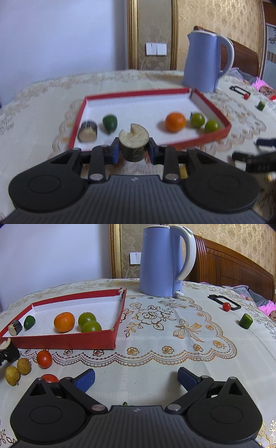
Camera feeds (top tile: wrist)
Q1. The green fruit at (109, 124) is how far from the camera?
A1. Maybe 24.1 centimeters.

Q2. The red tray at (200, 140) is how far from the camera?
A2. Maybe 20.4 centimeters.

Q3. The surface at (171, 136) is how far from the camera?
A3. Maybe 24.3 centimeters.

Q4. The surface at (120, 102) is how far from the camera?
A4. Maybe 33.7 centimeters.

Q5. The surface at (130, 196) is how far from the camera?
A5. Maybe 4.8 centimeters.

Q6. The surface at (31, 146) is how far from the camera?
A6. Maybe 20.2 centimeters.

